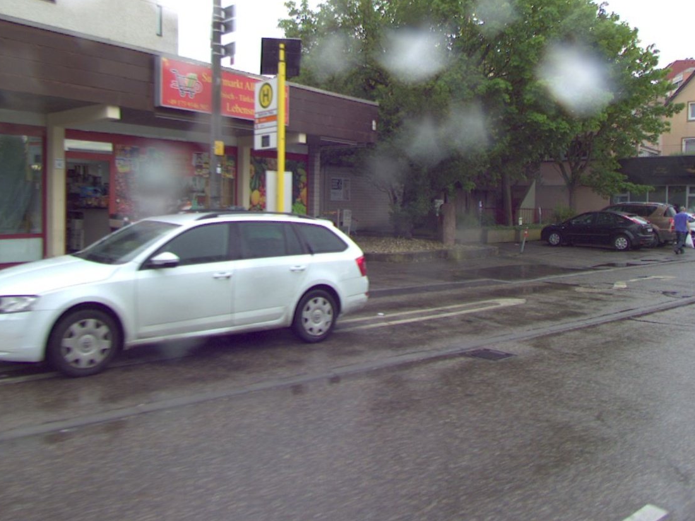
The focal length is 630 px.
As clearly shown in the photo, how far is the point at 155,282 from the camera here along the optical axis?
6.06 metres

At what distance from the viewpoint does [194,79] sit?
11792 millimetres

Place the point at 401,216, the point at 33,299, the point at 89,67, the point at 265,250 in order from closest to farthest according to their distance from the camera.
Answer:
the point at 33,299 < the point at 265,250 < the point at 89,67 < the point at 401,216

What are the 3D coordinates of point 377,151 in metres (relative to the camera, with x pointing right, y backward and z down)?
(0.84, -17.36, -2.94)

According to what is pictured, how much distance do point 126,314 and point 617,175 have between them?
30.2 m

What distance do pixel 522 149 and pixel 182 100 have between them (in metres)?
19.3

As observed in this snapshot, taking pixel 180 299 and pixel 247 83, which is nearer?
pixel 180 299

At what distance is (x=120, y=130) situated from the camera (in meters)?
13.4

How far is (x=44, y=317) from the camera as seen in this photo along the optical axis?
17.8 feet

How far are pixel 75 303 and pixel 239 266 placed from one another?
5.57ft

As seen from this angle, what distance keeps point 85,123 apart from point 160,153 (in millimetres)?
1900

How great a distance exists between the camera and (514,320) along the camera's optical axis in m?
9.27

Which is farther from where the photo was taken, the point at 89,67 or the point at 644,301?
the point at 644,301

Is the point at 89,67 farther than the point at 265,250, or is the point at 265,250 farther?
the point at 89,67

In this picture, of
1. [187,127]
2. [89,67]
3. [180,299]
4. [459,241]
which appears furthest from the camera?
[459,241]

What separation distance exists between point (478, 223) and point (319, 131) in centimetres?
1190

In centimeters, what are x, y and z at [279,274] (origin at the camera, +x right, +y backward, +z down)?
(-76, -700, 15)

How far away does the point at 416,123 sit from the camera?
1715 centimetres

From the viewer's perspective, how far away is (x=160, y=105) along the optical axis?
1140 cm

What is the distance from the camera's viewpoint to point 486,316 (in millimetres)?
9541

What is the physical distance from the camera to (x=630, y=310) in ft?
34.8

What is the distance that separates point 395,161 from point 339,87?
2.63m

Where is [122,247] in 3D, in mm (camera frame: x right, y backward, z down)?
(-2182, -5993, -122)
